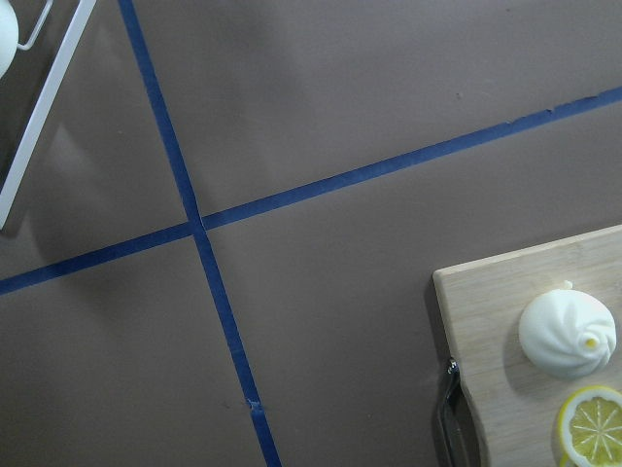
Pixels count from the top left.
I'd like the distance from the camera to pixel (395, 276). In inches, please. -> 12.7 inches
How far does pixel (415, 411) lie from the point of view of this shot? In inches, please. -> 12.7 inches
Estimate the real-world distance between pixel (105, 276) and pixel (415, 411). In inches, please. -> 9.4 inches
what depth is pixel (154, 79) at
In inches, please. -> 12.4 inches
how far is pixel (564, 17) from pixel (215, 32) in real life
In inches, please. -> 9.8 inches
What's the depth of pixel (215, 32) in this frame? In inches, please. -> 12.5 inches
